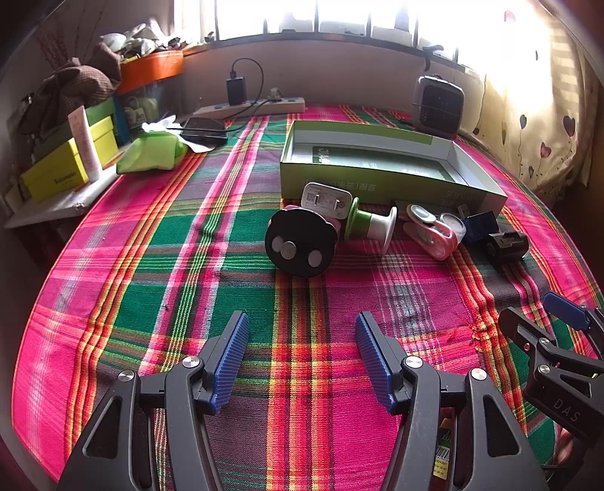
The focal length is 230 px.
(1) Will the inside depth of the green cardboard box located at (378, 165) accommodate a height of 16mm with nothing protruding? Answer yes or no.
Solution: yes
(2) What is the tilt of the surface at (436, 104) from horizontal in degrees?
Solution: 84
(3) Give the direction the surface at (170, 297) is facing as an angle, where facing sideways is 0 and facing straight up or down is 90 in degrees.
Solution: 90
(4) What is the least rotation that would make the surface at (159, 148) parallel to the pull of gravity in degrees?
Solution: 14
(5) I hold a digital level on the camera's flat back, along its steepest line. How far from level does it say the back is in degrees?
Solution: 45
